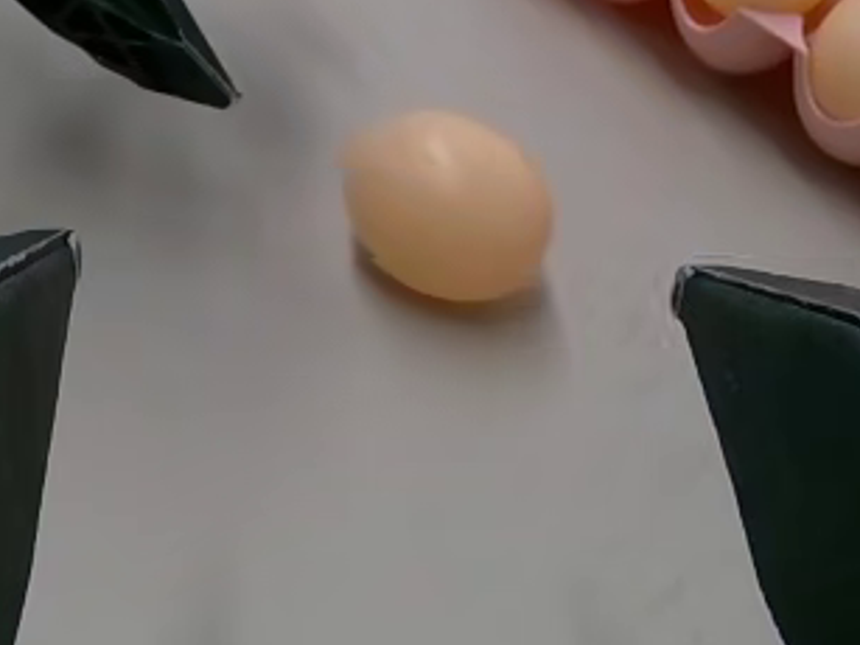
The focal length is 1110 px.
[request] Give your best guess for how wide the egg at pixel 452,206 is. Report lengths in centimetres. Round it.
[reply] 5 centimetres or so.
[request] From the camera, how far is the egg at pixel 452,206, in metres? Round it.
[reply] Depth: 0.24 metres.
